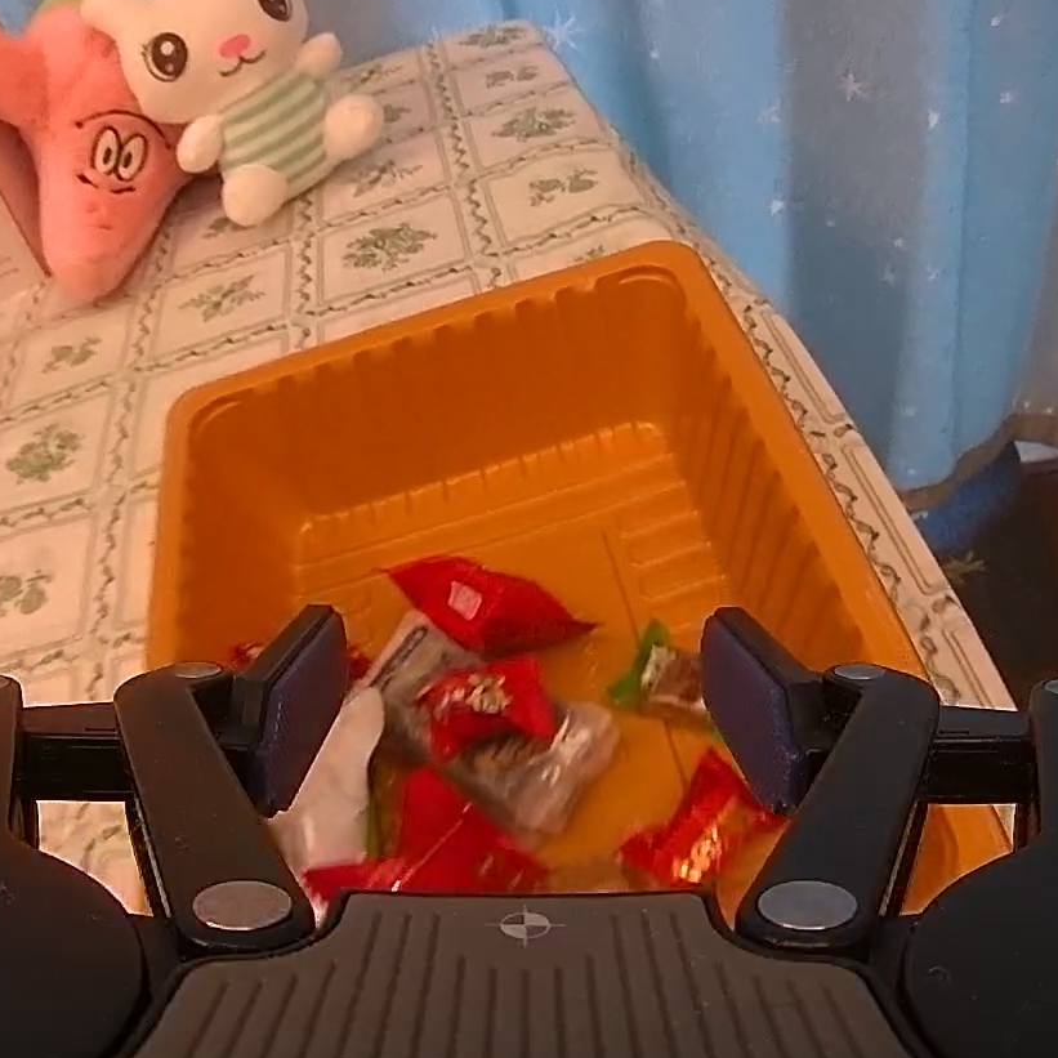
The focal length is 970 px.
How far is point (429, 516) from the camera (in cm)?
38.4
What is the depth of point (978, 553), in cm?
113.7
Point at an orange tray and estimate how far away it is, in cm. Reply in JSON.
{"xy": [586, 432], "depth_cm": 39.3}
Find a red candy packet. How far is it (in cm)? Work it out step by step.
Pixel: (494, 612)
Edge pixels: (392, 578), (569, 639)
Size in the image = √((569 - 392)² + (639 - 578)²) = 187 px
Actual size ≈ 6.4 cm
Depth = focal length × actual size / size in the image = 970 × 6.4 / 187 = 33.2 cm
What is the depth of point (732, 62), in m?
0.810
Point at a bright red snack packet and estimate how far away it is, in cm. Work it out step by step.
Pixel: (486, 700)
Edge pixels: (427, 721), (547, 695)
Size in the image = √((547 - 427)² + (721 - 695)²) = 123 px
Actual size ≈ 3.7 cm
Depth = focal length × actual size / size in the image = 970 × 3.7 / 123 = 29.2 cm
